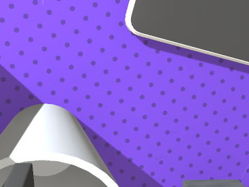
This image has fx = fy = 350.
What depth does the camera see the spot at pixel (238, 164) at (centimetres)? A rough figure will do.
about 25 centimetres

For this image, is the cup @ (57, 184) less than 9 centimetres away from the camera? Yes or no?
no

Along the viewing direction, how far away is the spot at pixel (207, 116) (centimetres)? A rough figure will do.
about 24 centimetres

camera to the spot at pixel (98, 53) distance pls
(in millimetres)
about 214 millimetres

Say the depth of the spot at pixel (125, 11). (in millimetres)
about 211 millimetres

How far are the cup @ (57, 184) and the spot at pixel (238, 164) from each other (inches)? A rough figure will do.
about 5 inches

